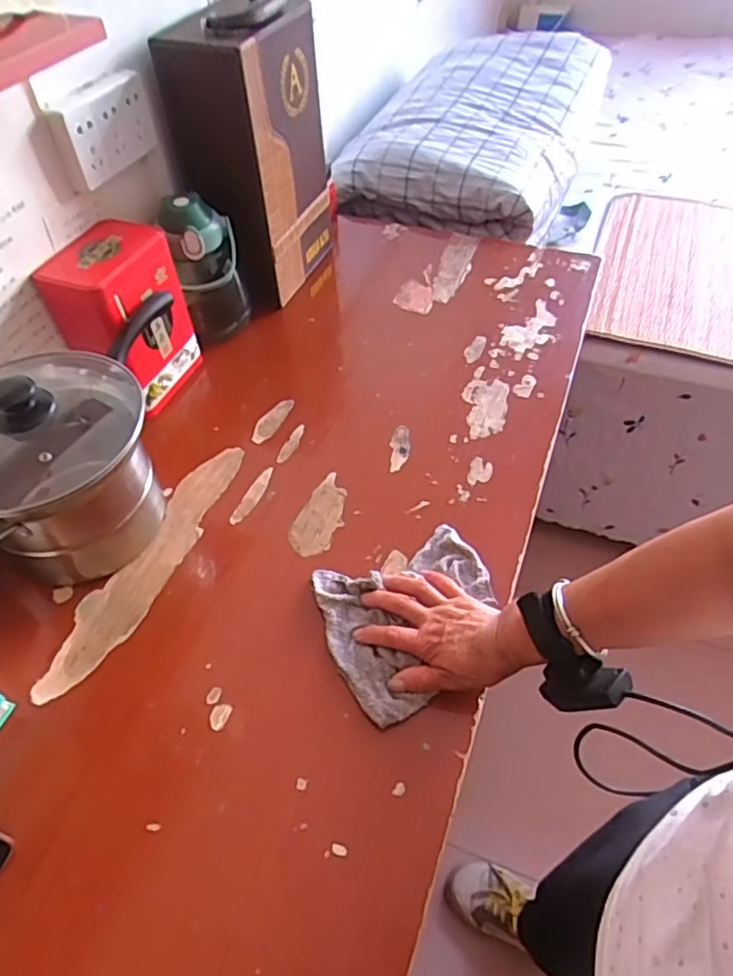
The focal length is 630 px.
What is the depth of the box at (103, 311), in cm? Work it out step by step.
Edge pixels: (76, 239), (185, 381)
Actual size ≈ 22.6 cm
Size in the image = √((185 - 76)² + (381 - 239)²) = 179 px
Depth = focal length × actual size / size in the image = 630 × 22.6 / 179 = 79.5 cm
